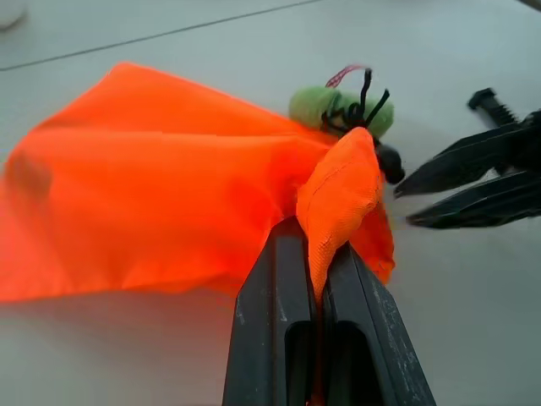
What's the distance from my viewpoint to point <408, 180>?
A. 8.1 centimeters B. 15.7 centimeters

B

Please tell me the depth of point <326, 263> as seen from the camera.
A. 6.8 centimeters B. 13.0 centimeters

A

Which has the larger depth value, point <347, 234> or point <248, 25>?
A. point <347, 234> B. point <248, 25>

B

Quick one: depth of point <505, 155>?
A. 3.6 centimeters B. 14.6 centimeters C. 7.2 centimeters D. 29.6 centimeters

B

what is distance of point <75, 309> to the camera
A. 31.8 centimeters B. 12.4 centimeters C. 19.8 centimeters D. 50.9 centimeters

B

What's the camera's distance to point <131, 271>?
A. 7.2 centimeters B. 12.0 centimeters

B

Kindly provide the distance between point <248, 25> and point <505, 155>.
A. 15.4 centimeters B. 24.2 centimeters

B

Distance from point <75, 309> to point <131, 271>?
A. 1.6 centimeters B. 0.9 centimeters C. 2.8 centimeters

C

